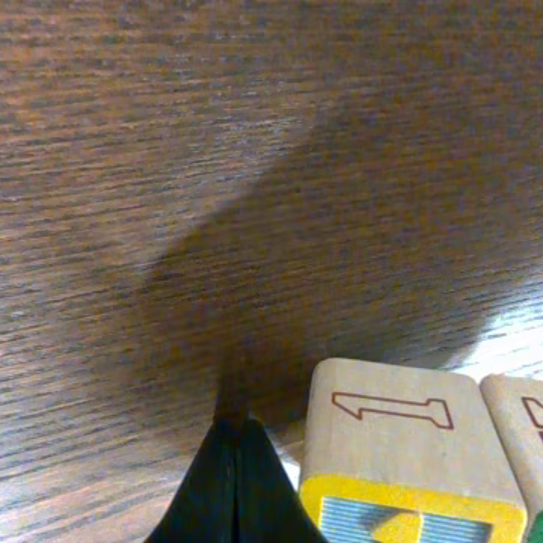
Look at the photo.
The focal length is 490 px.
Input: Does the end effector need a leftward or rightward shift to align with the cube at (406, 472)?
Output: Right.
